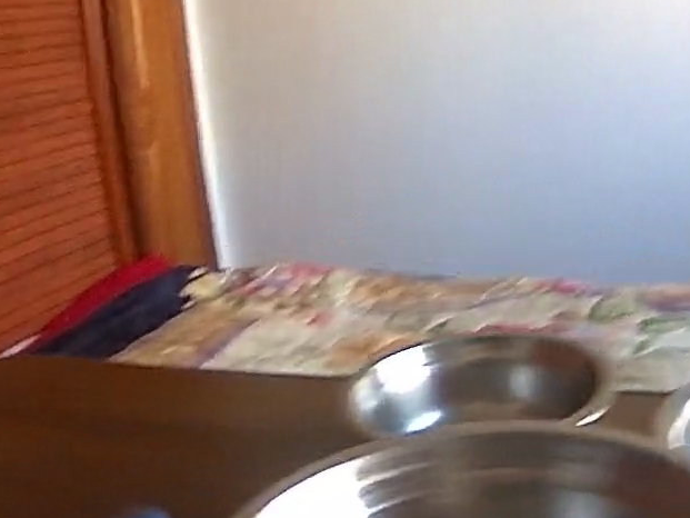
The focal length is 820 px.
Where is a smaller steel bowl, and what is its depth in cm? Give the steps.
Pixel: (448, 378)
Endpoints: (349, 390), (611, 374)
Size in the image = sqrt((611 - 349)^2 + (390 - 374)^2) = 262 px
Physical size ≈ 12.4 cm
Depth = focal length * physical size / size in the image = 820 * 12.4 / 262 = 38.8 cm
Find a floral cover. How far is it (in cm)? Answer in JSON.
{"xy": [269, 318], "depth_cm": 133.8}
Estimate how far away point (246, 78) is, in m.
2.247
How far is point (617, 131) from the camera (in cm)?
196.1
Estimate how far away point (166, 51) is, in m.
2.122
